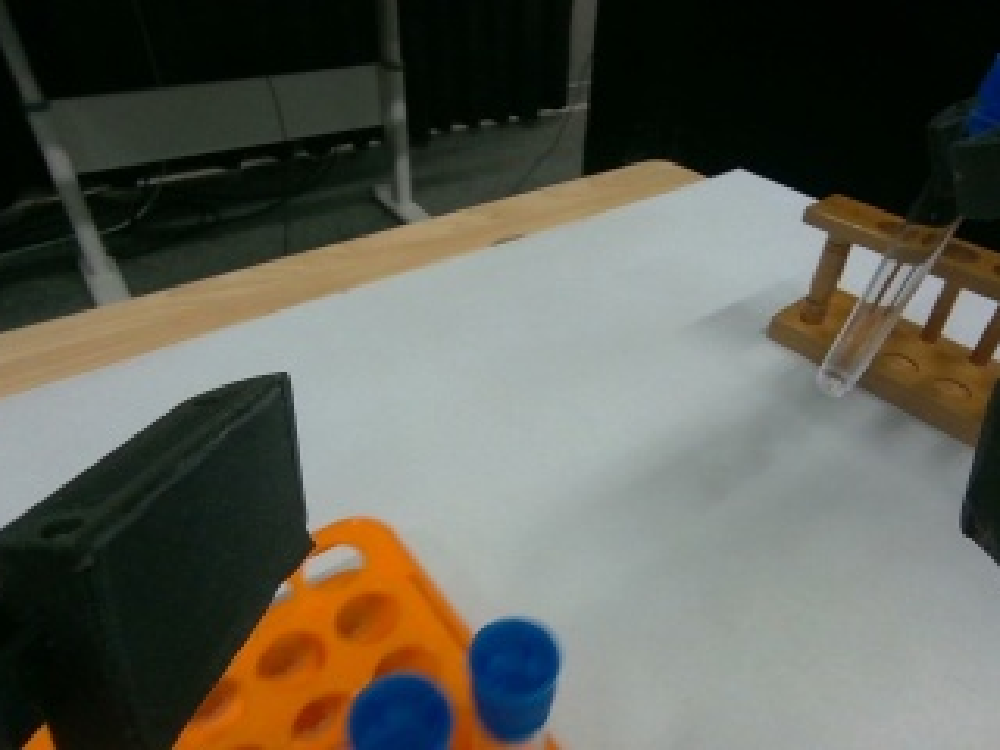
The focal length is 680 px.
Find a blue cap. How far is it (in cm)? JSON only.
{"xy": [517, 651], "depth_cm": 11.9}
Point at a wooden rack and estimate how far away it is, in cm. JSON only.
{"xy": [935, 376], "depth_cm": 37.4}
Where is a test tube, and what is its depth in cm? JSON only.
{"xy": [926, 232], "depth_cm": 20.2}
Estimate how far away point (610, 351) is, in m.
0.394
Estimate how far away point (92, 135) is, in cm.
139.7
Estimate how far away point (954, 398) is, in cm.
35.8
